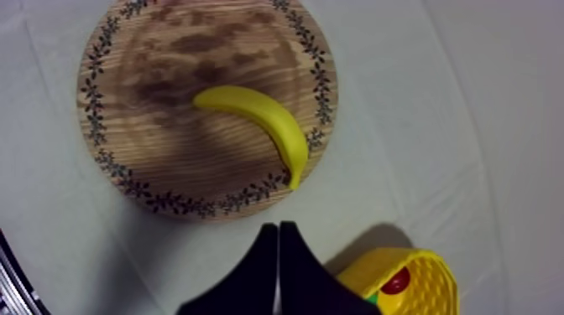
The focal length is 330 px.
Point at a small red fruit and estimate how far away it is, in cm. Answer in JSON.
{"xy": [394, 286], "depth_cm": 39.0}
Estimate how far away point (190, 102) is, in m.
0.34
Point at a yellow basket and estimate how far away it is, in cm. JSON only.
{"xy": [430, 296], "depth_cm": 39.8}
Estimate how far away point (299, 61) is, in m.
0.38
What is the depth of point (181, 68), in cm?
33.8
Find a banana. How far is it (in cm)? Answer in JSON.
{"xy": [236, 100], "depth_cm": 32.6}
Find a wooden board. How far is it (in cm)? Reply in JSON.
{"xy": [189, 158], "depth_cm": 34.1}
